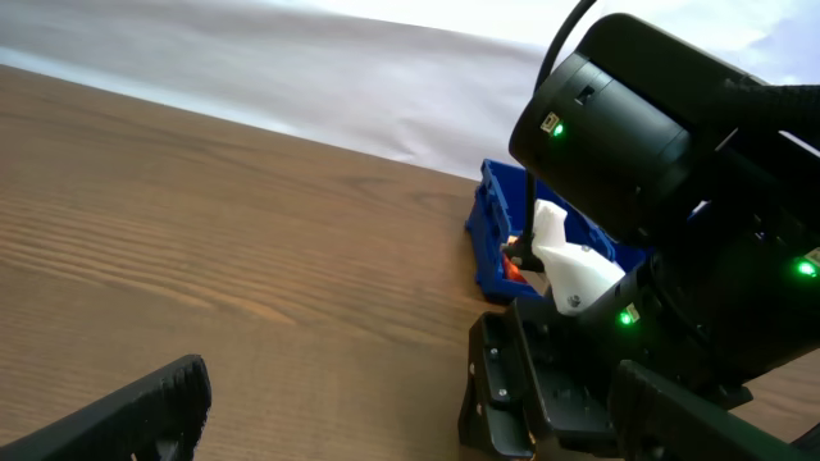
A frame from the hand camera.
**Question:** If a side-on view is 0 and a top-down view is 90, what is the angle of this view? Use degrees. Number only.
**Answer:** 32

